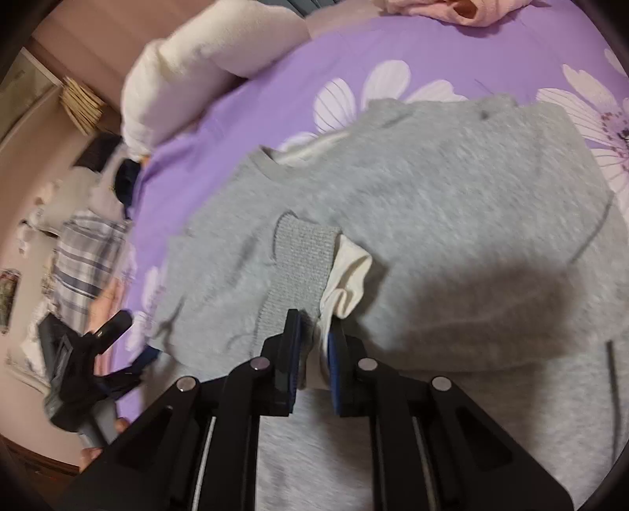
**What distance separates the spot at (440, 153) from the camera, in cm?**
~13.2 centimetres

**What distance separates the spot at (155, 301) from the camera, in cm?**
~29.8 centimetres

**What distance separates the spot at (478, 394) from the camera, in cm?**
~7.5 centimetres

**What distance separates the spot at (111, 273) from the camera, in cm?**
~61.4 centimetres

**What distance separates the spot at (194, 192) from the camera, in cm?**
~36.8 centimetres

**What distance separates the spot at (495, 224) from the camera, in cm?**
~10.1 centimetres

